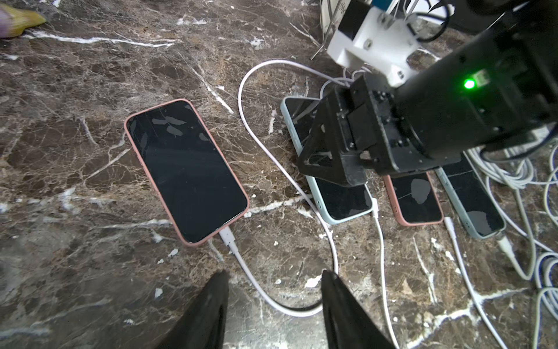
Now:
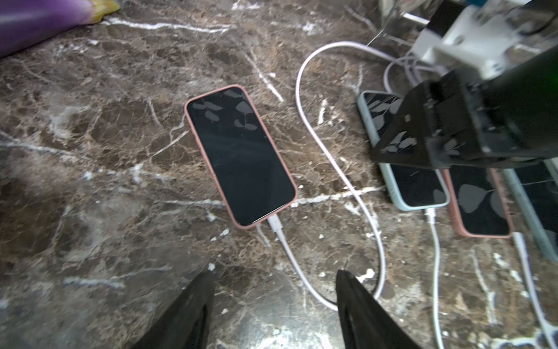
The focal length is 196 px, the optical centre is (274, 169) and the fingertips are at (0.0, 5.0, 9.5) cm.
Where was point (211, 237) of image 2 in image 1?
[157, 260]
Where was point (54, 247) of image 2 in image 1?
out of view
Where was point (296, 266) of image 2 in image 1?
[251, 277]
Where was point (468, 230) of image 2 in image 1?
[408, 220]
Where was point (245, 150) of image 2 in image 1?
[194, 164]
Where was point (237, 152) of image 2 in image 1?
[185, 167]
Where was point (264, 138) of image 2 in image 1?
[213, 150]
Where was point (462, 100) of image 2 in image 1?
[372, 110]
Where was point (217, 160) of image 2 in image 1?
[162, 176]
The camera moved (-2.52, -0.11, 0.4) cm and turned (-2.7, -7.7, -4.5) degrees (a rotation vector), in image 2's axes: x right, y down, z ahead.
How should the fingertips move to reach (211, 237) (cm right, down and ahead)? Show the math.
Same point in image 1: (157, 260)
Lens distortion: small
Without the rotation = (157, 260) rotated by (2.7, 7.7, 4.5) degrees = (186, 236)
Shift in x = 186 − 211 = -25 px
Pixels from centre = 186 − 274 = -88 px
Depth = (focal length × move right − pixels from centre × move ahead) ÷ shift = (196 × (-2.52) − (-88) × 0.4) ÷ (-25) = (-493.92 − (-35.2)) ÷ (-25) = -458.72 ÷ (-25) = 18.3 cm
Right of the camera ≈ -5.9 cm
Down from the camera ≈ 6.0 cm
Offset = (right, down, depth) − fingertips = (-5.9, 6.0, 18.3) − (0.0, 5.0, 9.5) = (-5.9, 1.0, 8.8) cm
Between the fingers? no
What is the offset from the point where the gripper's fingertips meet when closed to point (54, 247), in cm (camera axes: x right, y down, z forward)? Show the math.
Same point in image 1: out of view, so can't triangulate
Depth by eye ≈ 16.6 cm
Right of the camera ≈ -18.8 cm
Down from the camera ≈ 6.3 cm
Offset = (right, down, depth) − fingertips = (-18.8, 6.3, 16.6) − (0.0, 5.0, 9.5) = (-18.8, 1.3, 7.1) cm
Between the fingers? no
